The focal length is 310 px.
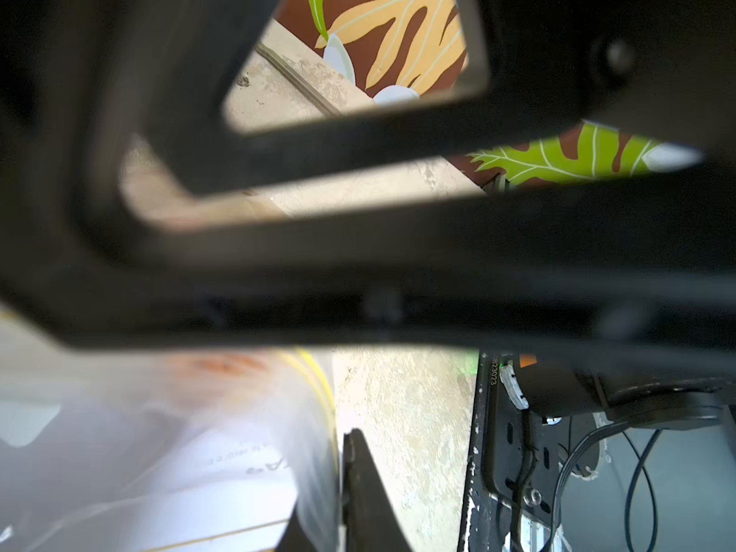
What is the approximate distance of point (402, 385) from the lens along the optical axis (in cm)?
24.6

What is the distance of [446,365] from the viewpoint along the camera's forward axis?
0.277 m

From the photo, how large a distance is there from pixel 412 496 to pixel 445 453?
0.136ft

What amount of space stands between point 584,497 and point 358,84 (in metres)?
0.529

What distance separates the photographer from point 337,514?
0.071 metres

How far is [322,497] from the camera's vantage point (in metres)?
0.068

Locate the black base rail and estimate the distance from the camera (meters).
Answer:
(493, 377), 0.296 meters

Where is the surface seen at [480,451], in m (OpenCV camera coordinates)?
(0.088, 0.130, 0.256)

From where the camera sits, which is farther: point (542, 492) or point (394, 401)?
point (542, 492)

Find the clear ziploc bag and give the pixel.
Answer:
(234, 458)

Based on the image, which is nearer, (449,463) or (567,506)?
(449,463)

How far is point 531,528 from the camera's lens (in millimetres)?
244

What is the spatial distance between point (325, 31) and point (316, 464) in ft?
1.703

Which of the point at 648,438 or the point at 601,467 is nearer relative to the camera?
the point at 601,467

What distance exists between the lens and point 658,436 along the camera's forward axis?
384 mm

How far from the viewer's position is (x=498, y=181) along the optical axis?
49.4 centimetres

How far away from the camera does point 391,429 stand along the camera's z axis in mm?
225

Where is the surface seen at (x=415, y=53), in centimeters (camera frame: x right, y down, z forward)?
(6.2, -28.0, 42.1)
